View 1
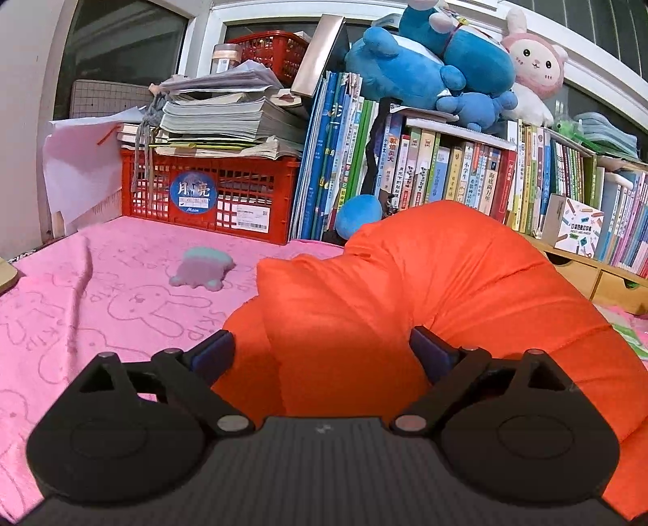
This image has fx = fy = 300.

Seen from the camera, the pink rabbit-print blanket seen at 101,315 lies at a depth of 22.7 cm.
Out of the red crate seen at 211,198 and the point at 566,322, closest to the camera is the point at 566,322.
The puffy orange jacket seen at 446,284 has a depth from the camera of 14.5 cm.
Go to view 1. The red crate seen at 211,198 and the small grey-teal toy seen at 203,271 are 20.9 cm apart.
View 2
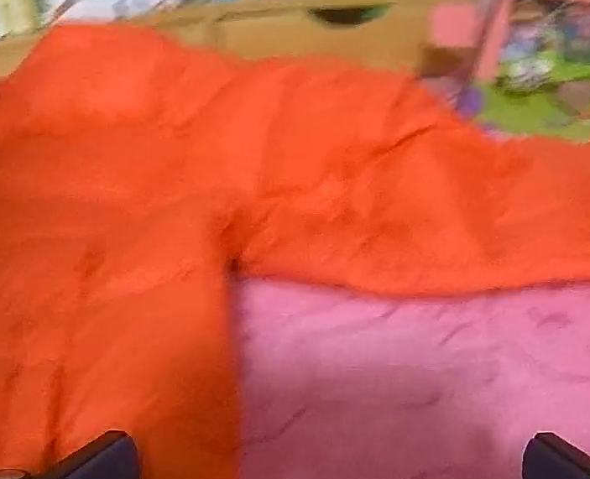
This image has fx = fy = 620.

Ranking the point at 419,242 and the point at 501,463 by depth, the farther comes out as the point at 419,242.
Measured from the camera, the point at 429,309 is 26.4 cm away.
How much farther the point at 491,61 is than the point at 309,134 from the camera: 11.1 cm.
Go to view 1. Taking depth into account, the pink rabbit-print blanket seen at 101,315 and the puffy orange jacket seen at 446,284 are 28.6 cm apart.
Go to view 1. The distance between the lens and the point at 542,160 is 44.2 cm.
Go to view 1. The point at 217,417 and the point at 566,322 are 14.5 cm apart.
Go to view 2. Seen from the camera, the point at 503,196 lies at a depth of 28.8 cm.
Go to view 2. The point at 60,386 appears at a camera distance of 19.5 cm.
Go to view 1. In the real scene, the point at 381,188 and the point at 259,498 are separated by 49.0 cm, point to point.
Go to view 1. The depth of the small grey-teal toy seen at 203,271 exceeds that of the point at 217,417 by 27.1 cm.
